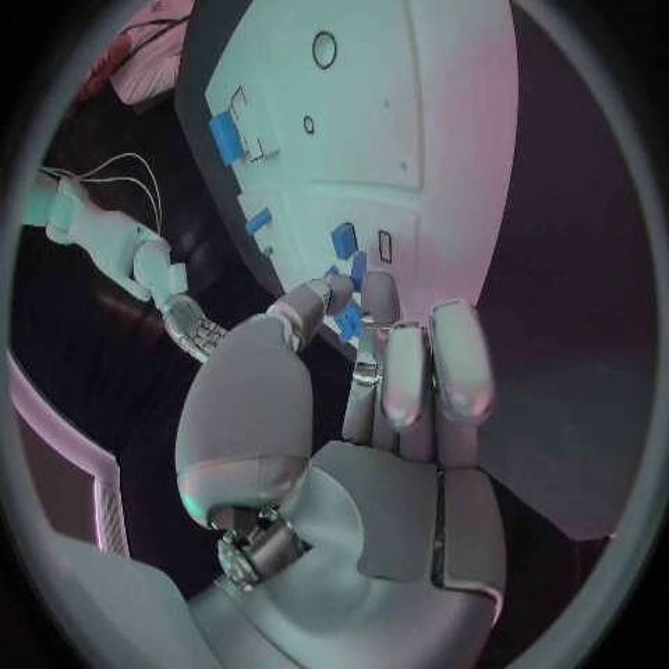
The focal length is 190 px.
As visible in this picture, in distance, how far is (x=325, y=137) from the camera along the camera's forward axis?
0.110m

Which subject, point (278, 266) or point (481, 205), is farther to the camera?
point (278, 266)

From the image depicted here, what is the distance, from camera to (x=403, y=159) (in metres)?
0.088

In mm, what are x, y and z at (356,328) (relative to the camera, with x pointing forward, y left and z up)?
(255, -27, 7)

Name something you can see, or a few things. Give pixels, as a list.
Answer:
- board (418, 112)

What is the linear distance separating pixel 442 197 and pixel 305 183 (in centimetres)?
12.6

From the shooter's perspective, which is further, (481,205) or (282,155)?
(282,155)

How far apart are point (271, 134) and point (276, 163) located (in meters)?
0.031

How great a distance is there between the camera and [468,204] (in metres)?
0.081

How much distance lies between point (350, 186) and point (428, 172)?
2.44 inches

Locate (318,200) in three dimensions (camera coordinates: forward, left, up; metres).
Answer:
(0.162, 0.017, 0.104)

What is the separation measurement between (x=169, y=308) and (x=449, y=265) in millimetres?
440

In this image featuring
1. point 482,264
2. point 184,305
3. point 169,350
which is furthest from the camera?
point 169,350

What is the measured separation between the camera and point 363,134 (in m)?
0.092

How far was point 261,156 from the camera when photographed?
15.1cm

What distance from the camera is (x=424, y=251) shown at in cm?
12.0

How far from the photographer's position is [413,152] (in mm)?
82

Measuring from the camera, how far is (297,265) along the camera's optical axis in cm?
28.7
